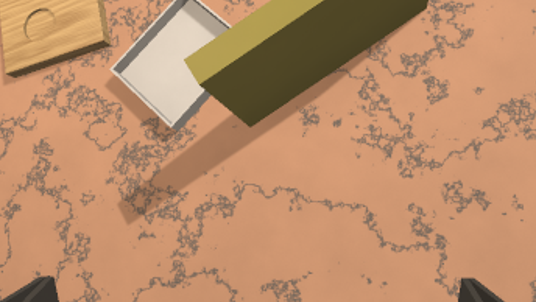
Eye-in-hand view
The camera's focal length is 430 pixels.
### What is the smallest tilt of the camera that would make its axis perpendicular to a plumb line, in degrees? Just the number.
73

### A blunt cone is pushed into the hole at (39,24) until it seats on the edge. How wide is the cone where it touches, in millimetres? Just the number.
34

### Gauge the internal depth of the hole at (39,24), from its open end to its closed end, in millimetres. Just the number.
3

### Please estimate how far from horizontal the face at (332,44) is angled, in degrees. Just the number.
90

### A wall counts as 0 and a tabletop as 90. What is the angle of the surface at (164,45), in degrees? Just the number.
90

